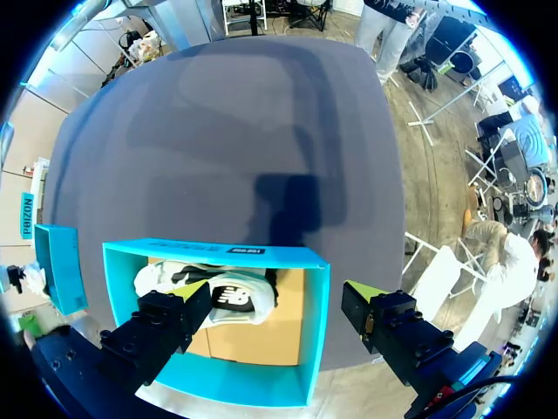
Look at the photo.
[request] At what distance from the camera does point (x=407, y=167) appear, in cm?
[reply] 115.6 cm
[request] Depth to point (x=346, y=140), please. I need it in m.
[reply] 0.366 m
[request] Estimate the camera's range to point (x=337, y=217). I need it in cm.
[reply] 35.5 cm
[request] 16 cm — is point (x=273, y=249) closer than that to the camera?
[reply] no
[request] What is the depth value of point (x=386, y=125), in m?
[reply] 0.370 m
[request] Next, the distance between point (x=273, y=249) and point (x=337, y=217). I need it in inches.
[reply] 5.7 in
